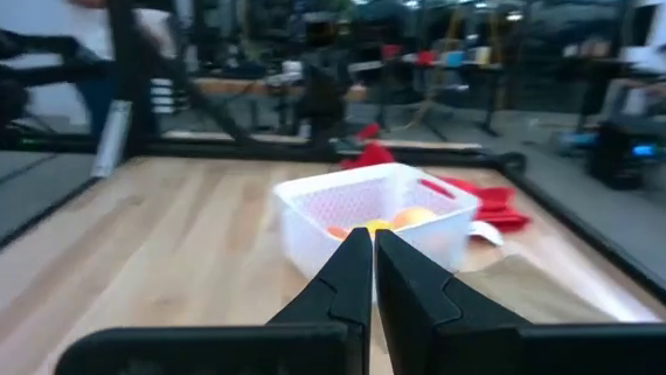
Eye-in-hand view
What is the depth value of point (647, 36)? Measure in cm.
303
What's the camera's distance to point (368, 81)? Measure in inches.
24
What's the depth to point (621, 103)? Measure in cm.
332
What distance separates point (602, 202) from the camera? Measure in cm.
270
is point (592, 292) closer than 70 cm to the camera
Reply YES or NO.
YES
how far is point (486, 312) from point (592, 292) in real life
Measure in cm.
45
